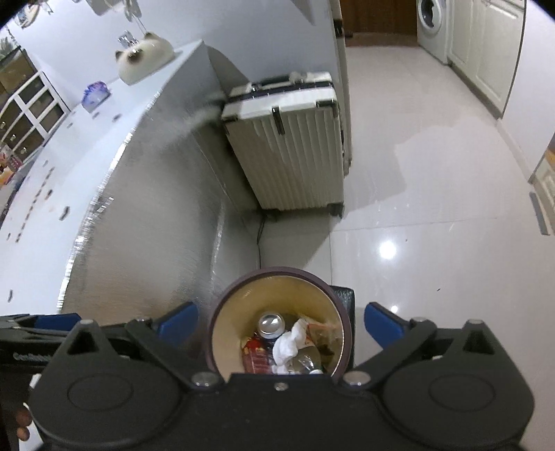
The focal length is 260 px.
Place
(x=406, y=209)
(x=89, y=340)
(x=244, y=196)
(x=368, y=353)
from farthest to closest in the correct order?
(x=406, y=209) → (x=244, y=196) → (x=368, y=353) → (x=89, y=340)

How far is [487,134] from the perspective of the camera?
109.1cm

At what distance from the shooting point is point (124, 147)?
34.4 cm

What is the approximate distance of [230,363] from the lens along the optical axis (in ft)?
1.465

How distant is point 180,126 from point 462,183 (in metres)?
1.188

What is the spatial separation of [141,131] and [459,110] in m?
1.753

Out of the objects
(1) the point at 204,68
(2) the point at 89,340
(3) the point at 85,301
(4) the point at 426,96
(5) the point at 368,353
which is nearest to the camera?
(2) the point at 89,340

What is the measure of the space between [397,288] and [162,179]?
0.822 meters

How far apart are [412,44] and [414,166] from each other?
1903mm

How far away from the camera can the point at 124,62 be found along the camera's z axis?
0.483m

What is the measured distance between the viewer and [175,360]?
0.062 metres

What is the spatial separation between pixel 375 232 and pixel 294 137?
50.7 cm

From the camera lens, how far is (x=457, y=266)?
0.835 m

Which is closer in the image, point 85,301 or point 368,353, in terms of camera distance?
point 85,301

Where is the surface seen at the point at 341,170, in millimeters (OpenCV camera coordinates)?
(199, -240, 843)

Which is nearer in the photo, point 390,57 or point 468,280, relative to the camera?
point 468,280

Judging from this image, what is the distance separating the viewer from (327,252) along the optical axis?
3.265 feet

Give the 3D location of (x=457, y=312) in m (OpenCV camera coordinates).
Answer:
(0.635, 0.260, 0.759)

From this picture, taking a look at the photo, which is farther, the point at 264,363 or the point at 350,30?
the point at 350,30

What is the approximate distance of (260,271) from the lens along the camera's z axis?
45.0cm

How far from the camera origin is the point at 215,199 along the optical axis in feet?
2.226

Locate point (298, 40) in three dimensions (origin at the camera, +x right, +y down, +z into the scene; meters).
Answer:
(0.047, -0.624, 0.623)

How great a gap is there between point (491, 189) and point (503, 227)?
0.689ft
